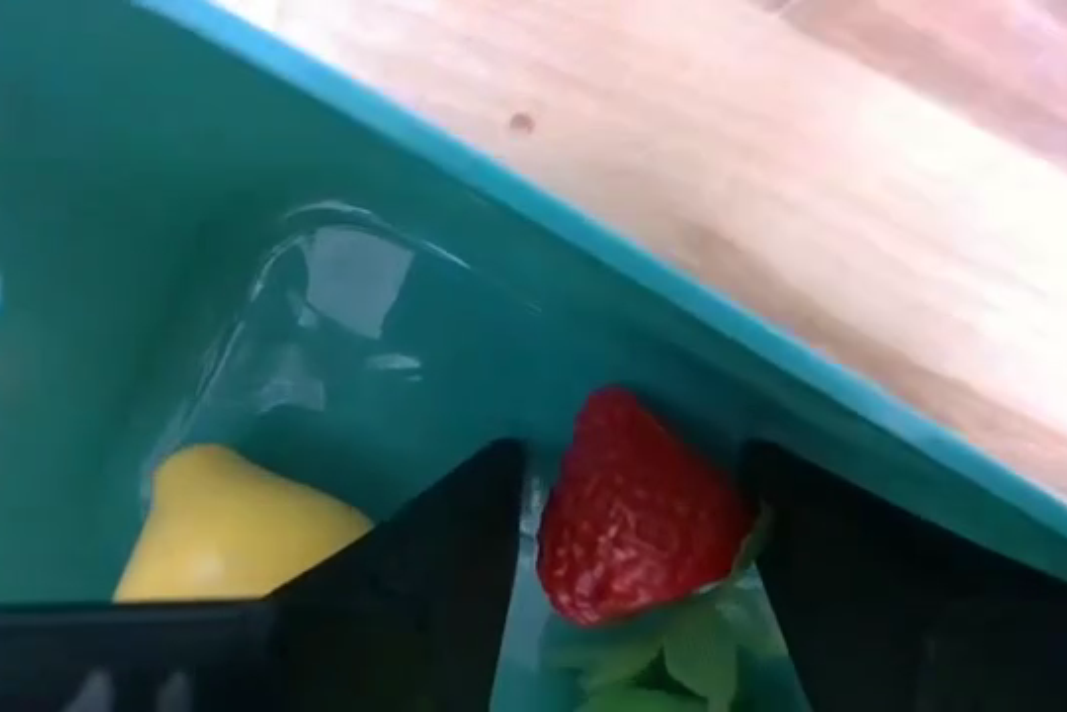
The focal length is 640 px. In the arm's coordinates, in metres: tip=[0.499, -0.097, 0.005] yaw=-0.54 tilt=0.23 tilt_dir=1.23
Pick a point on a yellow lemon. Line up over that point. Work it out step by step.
Yellow lemon: at (242, 527)
Spot straight below the gripper: (636, 473)
Offset right in the image: about -0.053 m
Offset up in the image: about 0.001 m
Image right, in the arm's axes = (cos(yaw), sin(yaw)) = (cos(-0.54), sin(-0.54)) = (0.858, -0.514)
Image up, in the arm's axes = (-sin(yaw), cos(yaw)) = (0.514, 0.858)
Move = offset right * image right + offset up * image up = -0.053 * (0.858, -0.514) + 0.001 * (0.514, 0.858) = (-0.045, 0.028) m
New position = tip + move = (0.499, -0.097) + (-0.045, 0.028) = (0.454, -0.069) m
Length of the move = sqrt((-0.045)^2 + 0.028^2) = 0.053 m
Lined up before the move (within 0.02 m)? 0.053 >= 0.02, so no
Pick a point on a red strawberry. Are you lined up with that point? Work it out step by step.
Red strawberry: at (645, 515)
Spot straight below the gripper: (636, 473)
Offset right in the image: about 0.001 m
Offset up in the image: about 0.001 m
Image right, in the arm's axes = (cos(yaw), sin(yaw)) = (cos(-0.54), sin(-0.54)) = (0.858, -0.514)
Image up, in the arm's axes = (-sin(yaw), cos(yaw)) = (0.514, 0.858)
Move = offset right * image right + offset up * image up = 0.001 * (0.858, -0.514) + 0.001 * (0.514, 0.858) = (0.001, 0.000) m
New position = tip + move = (0.499, -0.097) + (0.001, 0.000) = (0.500, -0.097) m
Length of the move = sqrt(0.001^2 + 0.000^2) = 0.001 m
Lined up (within 0.02 m)? 0.001 < 0.02, so yes
